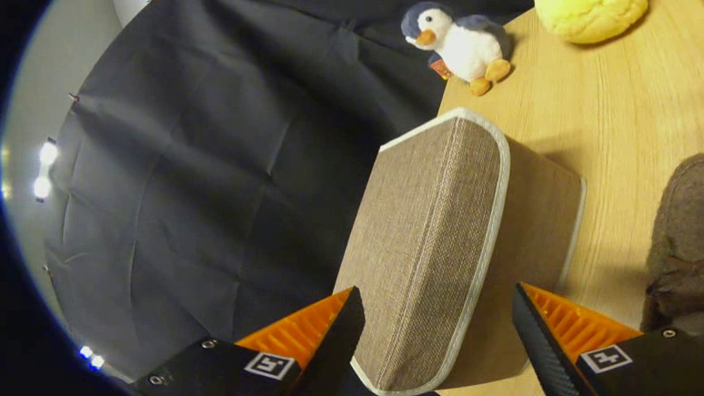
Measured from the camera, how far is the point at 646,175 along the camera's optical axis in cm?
17.0

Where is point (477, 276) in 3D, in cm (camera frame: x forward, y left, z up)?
(20.1, -8.8, -6.9)

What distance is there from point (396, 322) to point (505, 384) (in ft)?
0.63

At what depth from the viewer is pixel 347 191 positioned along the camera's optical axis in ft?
2.96

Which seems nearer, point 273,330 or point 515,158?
point 273,330

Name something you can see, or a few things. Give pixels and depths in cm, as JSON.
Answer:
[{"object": "fabric storage box", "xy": [437, 239], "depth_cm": 19.3}]

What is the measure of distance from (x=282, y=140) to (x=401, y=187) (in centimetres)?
71.8

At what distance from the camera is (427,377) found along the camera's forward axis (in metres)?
0.19

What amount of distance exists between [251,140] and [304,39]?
435mm

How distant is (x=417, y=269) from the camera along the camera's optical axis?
0.19 metres

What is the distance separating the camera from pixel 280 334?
4.17 inches

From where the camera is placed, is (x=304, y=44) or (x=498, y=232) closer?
(x=498, y=232)

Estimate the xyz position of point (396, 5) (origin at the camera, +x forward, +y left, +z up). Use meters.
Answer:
(0.707, -0.088, 0.645)

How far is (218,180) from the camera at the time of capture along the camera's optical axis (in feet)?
2.81

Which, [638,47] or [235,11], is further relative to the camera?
[235,11]

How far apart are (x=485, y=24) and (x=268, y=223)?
2.558ft

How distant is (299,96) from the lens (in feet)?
3.05

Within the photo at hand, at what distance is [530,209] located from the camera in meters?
0.21
